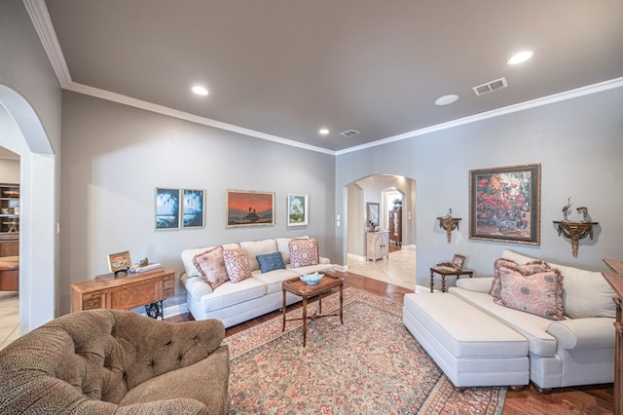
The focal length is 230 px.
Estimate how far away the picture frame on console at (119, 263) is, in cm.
261.5
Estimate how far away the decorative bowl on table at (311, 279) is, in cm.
285.0
